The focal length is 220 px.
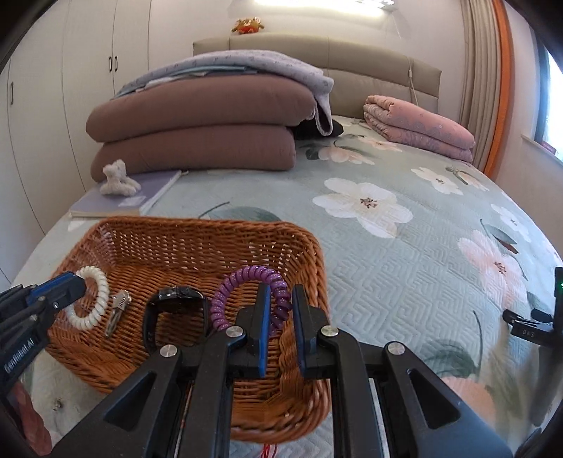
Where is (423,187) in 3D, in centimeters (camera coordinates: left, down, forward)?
(-38.6, -12.8, 48.4)

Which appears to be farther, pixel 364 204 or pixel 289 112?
pixel 289 112

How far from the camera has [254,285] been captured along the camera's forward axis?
21.8 cm

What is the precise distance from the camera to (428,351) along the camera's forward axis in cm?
16.2

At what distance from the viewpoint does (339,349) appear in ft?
0.22

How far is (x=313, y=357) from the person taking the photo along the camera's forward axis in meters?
0.07

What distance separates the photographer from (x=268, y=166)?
0.47m

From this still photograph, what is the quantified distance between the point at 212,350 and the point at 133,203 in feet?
1.30

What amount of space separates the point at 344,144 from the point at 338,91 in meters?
0.79

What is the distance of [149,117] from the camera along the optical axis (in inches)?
15.41

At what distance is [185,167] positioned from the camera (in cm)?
46.5

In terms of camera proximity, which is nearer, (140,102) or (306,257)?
(306,257)

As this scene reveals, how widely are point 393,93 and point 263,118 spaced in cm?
133.9

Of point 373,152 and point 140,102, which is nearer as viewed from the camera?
point 140,102

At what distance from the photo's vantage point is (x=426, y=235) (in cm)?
31.5

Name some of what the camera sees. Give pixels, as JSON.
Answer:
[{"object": "purple coil", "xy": [246, 282]}]

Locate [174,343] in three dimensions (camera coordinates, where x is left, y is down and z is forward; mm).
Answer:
(96, 98, 159)

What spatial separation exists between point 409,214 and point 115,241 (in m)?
0.49
